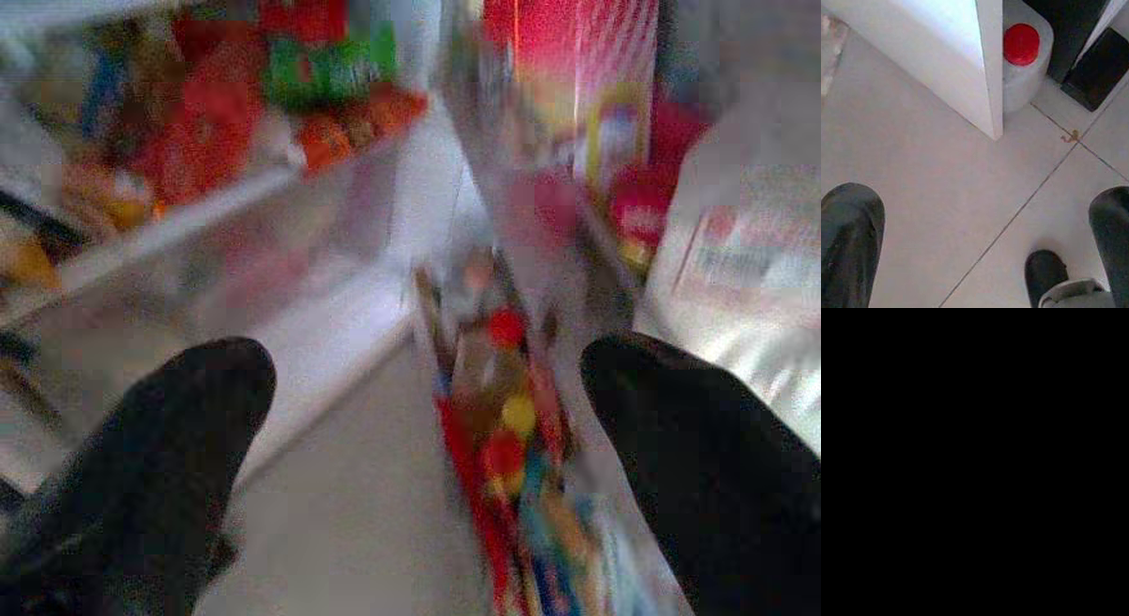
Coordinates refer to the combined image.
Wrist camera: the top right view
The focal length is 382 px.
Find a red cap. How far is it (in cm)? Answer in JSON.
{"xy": [1024, 47], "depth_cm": 39.5}
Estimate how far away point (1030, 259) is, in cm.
62.7
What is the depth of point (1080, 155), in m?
0.626
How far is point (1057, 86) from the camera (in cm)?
62.9
